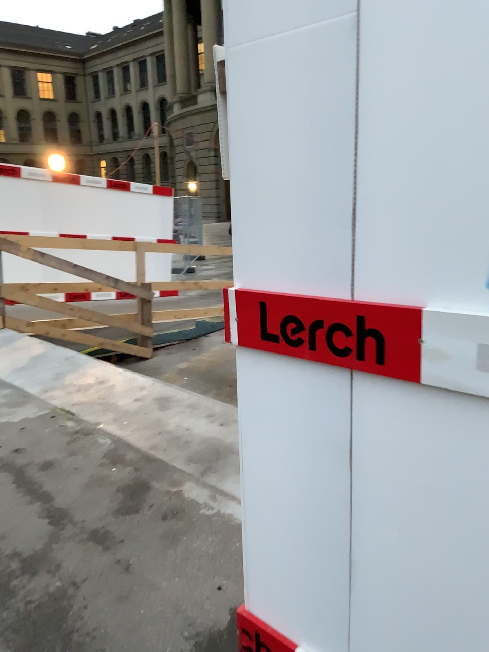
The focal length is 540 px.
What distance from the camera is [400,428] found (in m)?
1.11

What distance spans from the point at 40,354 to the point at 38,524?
2586 mm

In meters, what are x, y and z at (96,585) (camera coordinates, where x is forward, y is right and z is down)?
(1.91, -0.52, 0.95)

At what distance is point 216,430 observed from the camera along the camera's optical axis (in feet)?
10.2

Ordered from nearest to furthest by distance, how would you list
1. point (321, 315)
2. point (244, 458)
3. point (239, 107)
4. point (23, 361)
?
1. point (321, 315)
2. point (239, 107)
3. point (244, 458)
4. point (23, 361)

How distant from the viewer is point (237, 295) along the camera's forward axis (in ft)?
4.54

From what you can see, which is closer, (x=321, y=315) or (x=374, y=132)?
(x=374, y=132)

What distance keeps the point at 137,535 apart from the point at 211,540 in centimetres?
31

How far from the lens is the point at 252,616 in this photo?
1.56 m

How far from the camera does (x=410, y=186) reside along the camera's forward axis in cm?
98

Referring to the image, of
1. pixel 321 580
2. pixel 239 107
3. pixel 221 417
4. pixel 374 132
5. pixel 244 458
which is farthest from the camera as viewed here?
pixel 221 417

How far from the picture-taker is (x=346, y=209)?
109 centimetres

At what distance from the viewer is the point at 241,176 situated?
1.31 metres

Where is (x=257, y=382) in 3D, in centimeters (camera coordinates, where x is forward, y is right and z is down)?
(138, 4, 16)

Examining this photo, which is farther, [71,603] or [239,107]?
[71,603]

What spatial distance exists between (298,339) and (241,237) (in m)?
0.30

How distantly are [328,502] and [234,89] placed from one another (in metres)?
0.99

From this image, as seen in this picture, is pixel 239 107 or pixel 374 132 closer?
pixel 374 132

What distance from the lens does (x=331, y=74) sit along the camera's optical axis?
3.50ft

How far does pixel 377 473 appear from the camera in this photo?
1.17 metres

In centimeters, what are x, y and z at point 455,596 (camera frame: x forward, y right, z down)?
(109, 43, 56)

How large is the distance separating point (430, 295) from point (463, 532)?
18.3 inches

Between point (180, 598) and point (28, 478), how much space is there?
3.99 ft
